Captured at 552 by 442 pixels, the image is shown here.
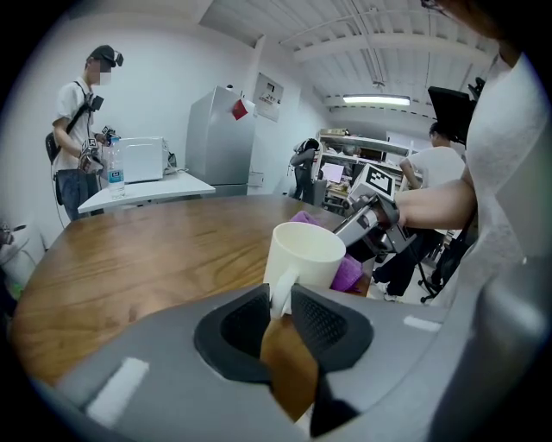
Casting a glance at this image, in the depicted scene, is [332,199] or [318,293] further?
[332,199]

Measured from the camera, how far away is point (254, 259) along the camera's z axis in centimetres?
23.8

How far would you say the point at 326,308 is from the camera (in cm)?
6.9

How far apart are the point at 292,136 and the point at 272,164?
707 millimetres

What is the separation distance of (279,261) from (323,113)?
3990 millimetres

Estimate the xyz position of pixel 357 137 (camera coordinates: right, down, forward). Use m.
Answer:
(1.669, -1.729, 2.229)

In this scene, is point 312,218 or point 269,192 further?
point 269,192

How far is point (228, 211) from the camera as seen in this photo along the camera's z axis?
1.398ft

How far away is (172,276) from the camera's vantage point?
6.20 inches

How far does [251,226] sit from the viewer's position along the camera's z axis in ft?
1.169

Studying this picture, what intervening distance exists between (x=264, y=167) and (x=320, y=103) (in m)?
2.438

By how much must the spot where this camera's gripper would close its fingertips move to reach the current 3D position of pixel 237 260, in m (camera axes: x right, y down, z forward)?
(-0.083, 0.022, 0.117)

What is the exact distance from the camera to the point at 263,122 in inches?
64.02

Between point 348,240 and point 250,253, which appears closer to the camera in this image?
point 348,240

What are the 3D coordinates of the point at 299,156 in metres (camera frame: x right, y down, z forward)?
(0.235, -0.692, 1.339)

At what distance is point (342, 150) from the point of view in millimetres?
3051

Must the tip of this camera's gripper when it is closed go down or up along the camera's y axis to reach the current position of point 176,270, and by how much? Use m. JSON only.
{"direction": "down", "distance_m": 0.029}

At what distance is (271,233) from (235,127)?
1213mm

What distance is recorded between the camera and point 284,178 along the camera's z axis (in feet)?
8.010

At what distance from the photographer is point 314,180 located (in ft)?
4.579

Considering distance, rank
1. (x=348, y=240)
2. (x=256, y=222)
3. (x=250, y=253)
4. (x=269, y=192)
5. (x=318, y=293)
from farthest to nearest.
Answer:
(x=269, y=192)
(x=256, y=222)
(x=250, y=253)
(x=348, y=240)
(x=318, y=293)

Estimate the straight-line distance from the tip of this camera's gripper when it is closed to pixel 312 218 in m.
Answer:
0.126

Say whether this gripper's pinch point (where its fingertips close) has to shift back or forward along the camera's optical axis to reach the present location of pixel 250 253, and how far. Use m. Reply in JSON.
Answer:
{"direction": "forward", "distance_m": 0.142}

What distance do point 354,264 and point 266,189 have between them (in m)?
2.145

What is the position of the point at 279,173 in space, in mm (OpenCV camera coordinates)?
(27, -851, 2301)

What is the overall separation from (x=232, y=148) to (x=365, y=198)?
127.9 centimetres

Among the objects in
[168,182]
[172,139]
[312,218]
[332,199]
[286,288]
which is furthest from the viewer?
[332,199]
